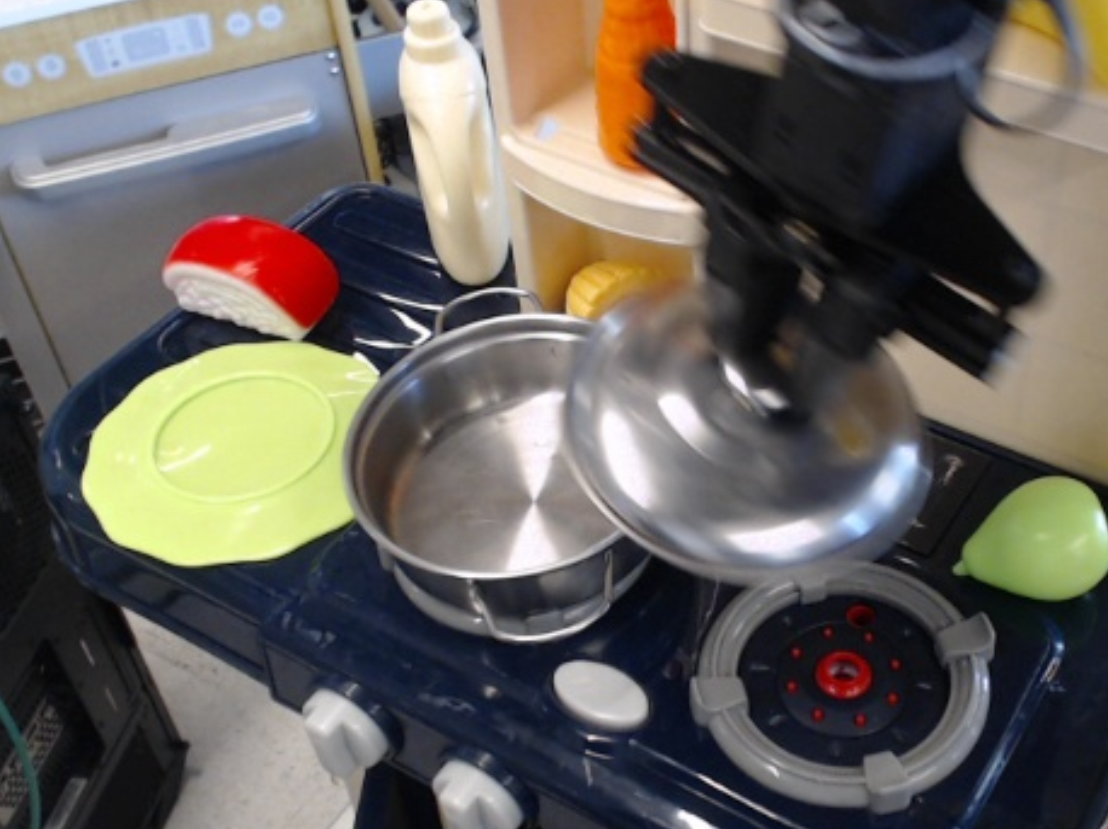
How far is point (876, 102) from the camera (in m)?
0.278
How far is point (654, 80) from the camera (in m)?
0.319
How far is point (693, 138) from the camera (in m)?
0.336
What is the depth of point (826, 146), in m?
0.293
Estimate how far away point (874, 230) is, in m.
0.304
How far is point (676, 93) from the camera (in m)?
0.318
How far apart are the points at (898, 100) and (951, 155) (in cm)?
4.7
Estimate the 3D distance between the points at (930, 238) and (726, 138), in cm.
4.8
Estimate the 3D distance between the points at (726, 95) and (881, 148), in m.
0.050
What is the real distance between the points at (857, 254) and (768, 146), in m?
0.034
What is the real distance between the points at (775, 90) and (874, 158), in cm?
2.5
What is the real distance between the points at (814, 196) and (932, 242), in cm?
2.6
